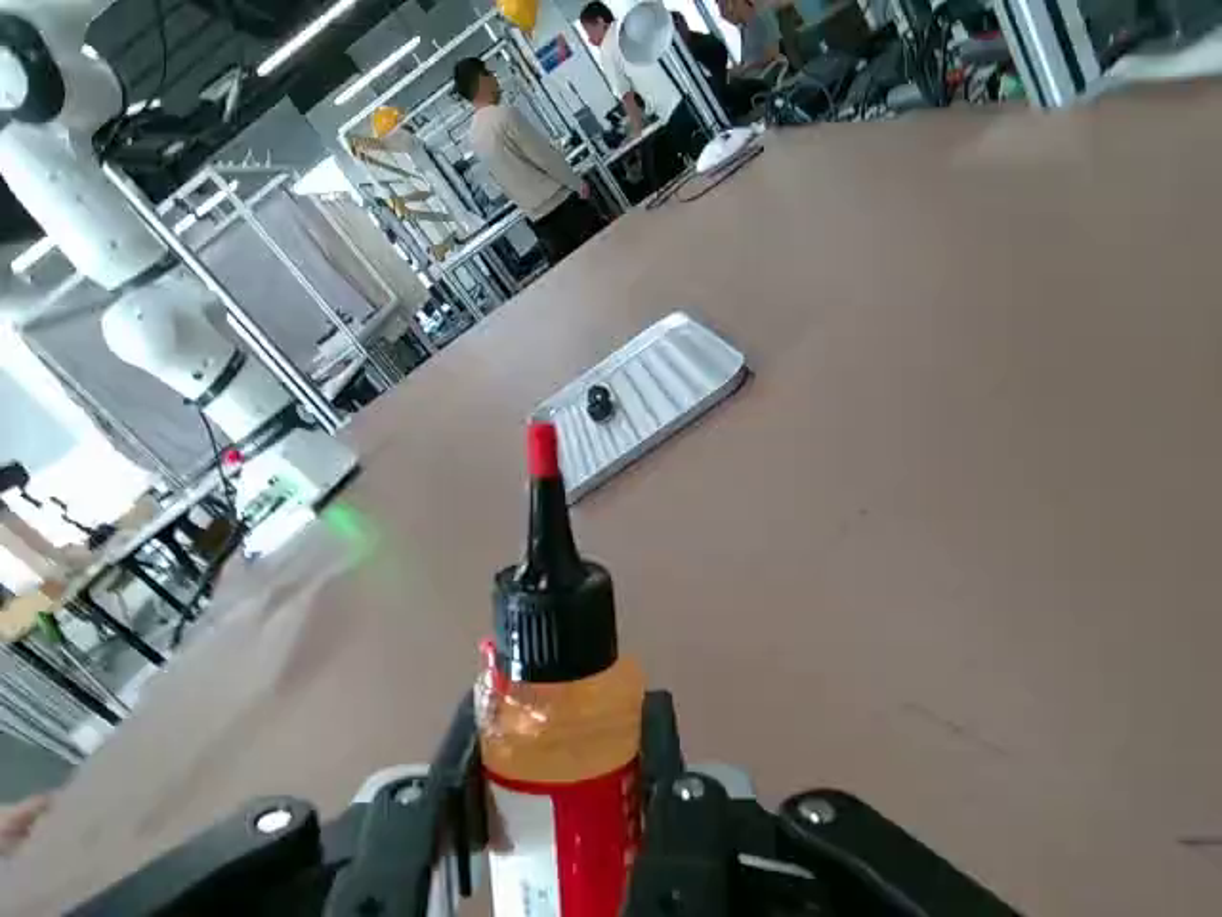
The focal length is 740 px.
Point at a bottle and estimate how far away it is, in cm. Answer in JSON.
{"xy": [558, 696], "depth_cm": 12.5}
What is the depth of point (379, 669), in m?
0.550
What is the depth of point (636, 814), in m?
0.130
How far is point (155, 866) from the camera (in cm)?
9.5
